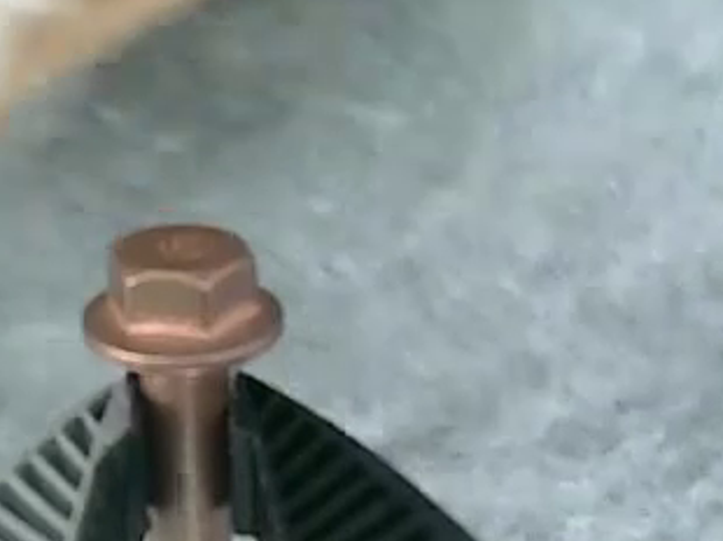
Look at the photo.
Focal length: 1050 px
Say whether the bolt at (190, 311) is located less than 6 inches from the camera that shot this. Yes.
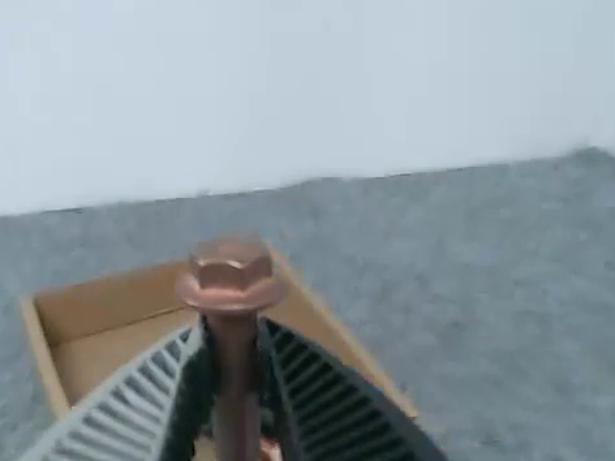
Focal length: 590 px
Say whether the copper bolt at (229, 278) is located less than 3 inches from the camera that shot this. No.
